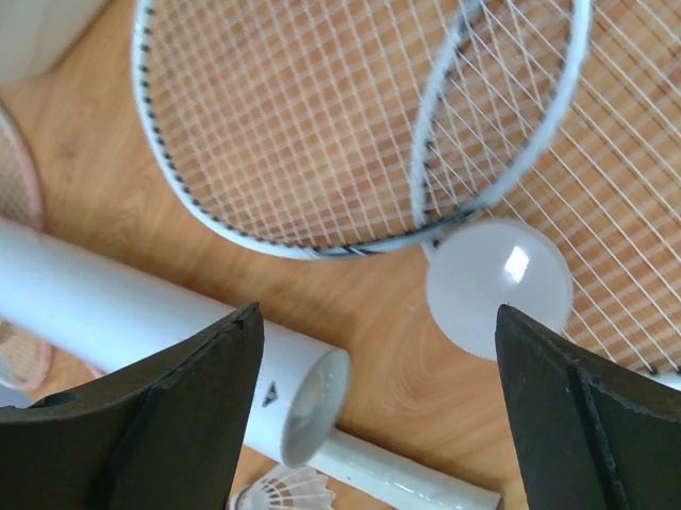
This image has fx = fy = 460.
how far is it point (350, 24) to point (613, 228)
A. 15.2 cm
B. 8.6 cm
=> A
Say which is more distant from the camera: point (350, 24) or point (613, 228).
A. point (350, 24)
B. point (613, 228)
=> A
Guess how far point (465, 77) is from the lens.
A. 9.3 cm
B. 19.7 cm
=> B
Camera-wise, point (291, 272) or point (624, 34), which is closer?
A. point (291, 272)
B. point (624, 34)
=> B
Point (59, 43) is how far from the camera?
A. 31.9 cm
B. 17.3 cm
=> A
